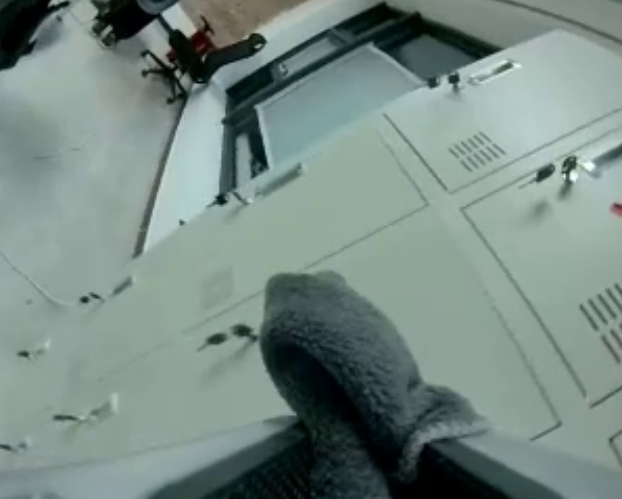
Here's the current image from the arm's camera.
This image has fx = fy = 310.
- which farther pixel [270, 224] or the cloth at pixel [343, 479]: pixel [270, 224]
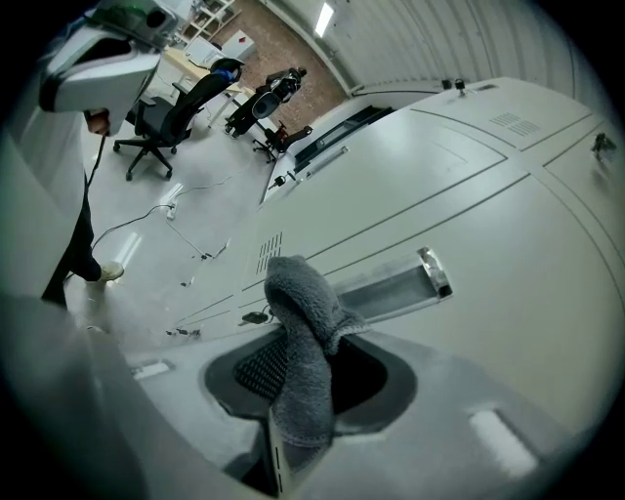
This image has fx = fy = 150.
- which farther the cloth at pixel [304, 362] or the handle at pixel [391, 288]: the handle
